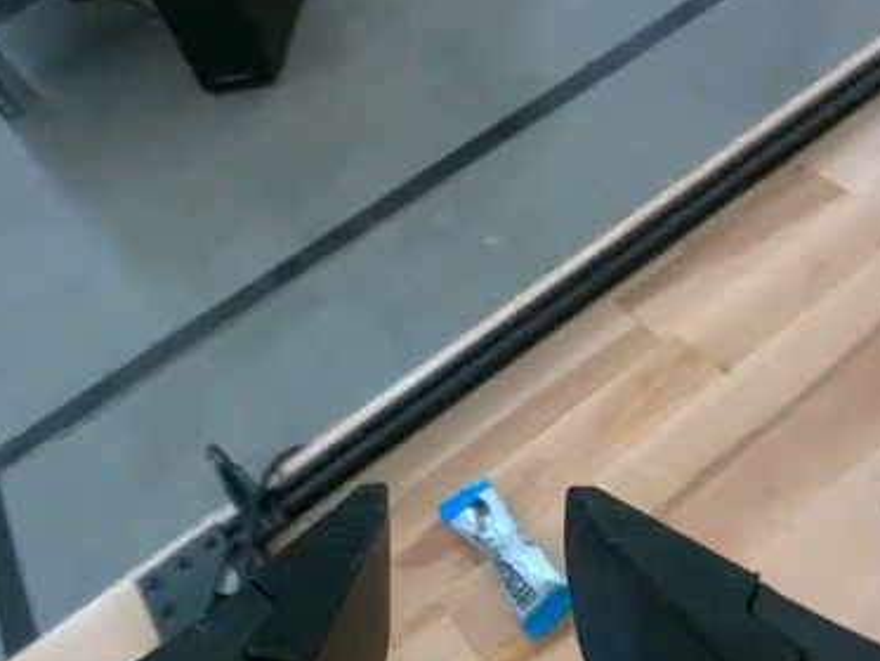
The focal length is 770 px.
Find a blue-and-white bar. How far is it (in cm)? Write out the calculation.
Pixel: (503, 558)
Edges: (461, 490), (560, 625)
Apparent size = sqrt((560 - 461)^2 + (625 - 490)^2) = 167 px
True size: about 9.2 cm
Distance from the camera = focal length * true size / apparent size = 770 * 9.2 / 167 = 42.4 cm
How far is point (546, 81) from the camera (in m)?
2.005
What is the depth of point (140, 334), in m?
1.871
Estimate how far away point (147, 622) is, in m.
0.461
